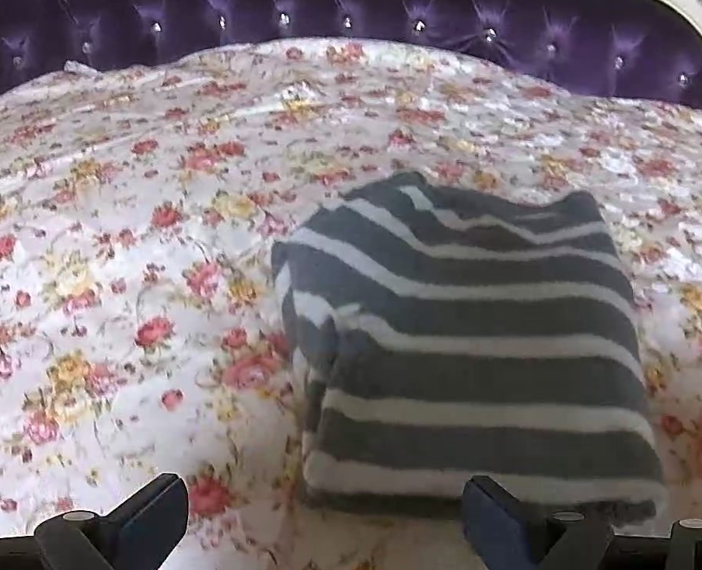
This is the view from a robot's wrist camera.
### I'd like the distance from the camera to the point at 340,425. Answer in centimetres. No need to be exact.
22 centimetres

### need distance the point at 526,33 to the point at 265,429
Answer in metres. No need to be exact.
0.67 metres

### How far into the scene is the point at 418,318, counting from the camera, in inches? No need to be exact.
11 inches

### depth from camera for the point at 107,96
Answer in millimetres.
635 millimetres

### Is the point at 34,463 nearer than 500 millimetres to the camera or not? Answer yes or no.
yes

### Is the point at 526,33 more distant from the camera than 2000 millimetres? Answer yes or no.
no

